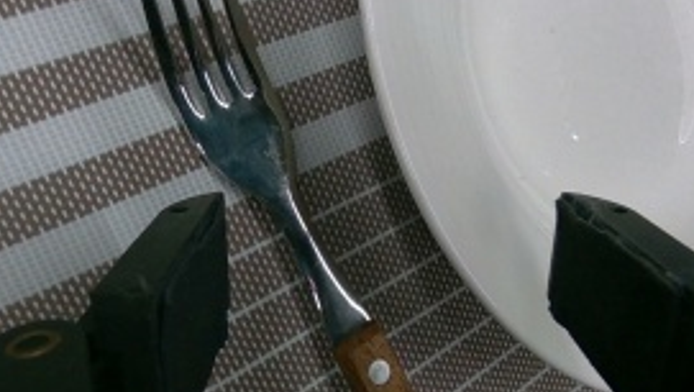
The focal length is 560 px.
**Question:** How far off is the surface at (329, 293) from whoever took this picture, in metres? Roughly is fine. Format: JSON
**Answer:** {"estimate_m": 0.14}

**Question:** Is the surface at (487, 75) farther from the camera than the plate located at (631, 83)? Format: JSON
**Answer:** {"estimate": false}

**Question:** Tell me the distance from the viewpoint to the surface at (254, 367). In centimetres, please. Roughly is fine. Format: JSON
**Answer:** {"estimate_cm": 14}

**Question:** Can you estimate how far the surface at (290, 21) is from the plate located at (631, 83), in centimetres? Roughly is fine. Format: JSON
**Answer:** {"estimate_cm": 12}

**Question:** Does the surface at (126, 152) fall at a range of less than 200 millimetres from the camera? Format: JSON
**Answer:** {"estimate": true}

